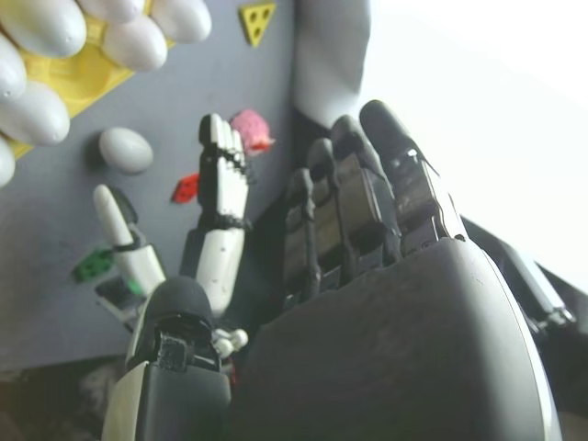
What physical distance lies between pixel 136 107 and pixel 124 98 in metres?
0.018

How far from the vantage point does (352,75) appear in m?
0.456

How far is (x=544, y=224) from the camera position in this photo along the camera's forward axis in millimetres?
438

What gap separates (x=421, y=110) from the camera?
43.3 centimetres

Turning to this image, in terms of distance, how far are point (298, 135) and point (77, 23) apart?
52.8 cm

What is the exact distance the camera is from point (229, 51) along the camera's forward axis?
36.9 cm

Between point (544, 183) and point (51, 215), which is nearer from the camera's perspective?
point (51, 215)

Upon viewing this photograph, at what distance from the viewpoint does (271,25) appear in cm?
39.8

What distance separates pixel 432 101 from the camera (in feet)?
1.354

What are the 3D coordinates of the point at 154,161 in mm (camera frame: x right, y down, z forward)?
(-203, -93, 385)

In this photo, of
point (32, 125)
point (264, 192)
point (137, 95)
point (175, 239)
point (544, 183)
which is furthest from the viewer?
point (264, 192)

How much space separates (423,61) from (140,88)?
32.9cm

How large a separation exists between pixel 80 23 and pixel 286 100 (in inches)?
16.29

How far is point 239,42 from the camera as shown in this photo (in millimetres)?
372

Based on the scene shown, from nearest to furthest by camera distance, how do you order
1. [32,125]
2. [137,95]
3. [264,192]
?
[32,125] → [137,95] → [264,192]

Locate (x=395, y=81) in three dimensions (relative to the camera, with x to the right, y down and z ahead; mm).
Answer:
(113, -214, 422)

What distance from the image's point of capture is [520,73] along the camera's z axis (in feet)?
1.084

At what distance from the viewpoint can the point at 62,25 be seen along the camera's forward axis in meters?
0.167

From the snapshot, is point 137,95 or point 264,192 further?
point 264,192

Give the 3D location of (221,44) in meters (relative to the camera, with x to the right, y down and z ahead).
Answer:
(-0.108, -0.221, 0.351)

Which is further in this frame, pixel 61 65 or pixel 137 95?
pixel 137 95

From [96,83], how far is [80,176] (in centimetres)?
11.9

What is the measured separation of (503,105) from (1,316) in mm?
640
